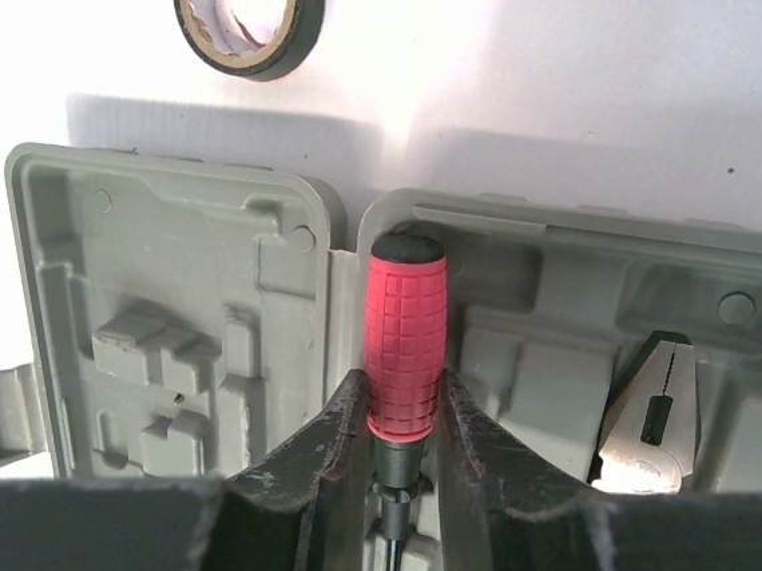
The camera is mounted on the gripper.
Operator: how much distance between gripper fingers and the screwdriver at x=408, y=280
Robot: Approx. 1.4 inches.
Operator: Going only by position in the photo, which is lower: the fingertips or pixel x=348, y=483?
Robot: Pixel x=348, y=483.
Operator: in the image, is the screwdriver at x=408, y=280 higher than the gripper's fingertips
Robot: Yes.
